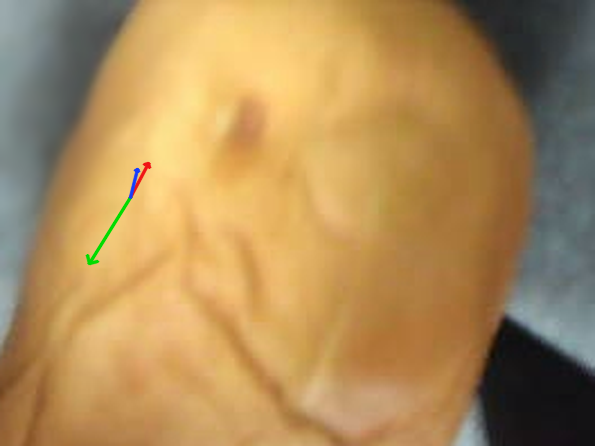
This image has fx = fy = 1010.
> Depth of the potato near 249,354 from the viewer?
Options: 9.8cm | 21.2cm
9.8cm
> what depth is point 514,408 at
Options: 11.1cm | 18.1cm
11.1cm
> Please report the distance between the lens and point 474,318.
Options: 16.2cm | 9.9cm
9.9cm
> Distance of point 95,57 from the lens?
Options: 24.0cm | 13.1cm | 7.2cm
13.1cm
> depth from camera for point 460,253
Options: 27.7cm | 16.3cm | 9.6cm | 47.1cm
9.6cm
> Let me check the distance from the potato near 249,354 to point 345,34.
3.2cm
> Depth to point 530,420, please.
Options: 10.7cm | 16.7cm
10.7cm
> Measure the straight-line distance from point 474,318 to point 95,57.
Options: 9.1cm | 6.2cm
6.2cm
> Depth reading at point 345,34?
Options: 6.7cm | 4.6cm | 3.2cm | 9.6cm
9.6cm
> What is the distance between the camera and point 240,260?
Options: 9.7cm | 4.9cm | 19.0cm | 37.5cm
9.7cm
